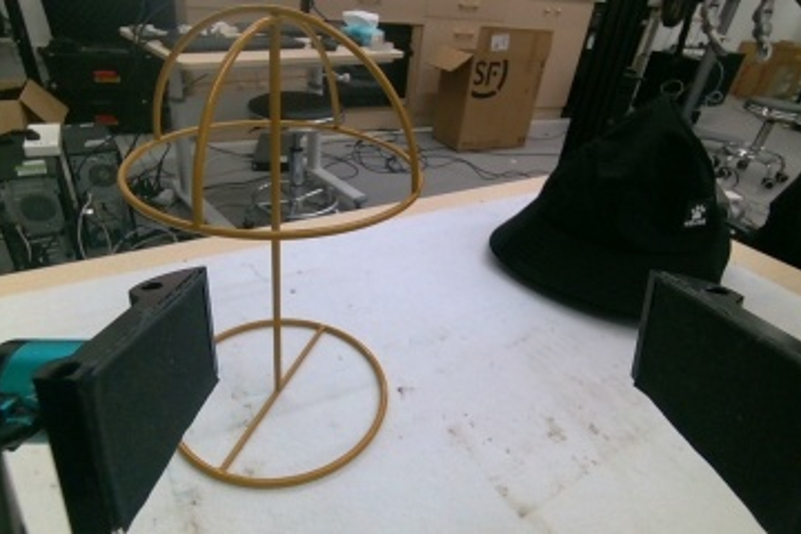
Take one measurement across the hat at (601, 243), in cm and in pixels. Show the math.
Actual span ≈ 19.7 cm
Edge pixels: (534, 287), (712, 173)
Apparent span = √((712 - 534)² + (287 - 173)²) = 211 px
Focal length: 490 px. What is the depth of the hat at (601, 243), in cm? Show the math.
Distance from the camera = focal length · actual span / apparent span = 490 · 19.7 / 211 = 45.7 cm
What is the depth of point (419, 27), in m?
2.729
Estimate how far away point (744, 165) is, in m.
2.877
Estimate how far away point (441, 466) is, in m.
0.322
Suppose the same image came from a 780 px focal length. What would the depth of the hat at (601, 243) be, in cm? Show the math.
Distance from the camera = focal length · actual span / apparent span = 780 · 19.7 / 211 = 72.8 cm
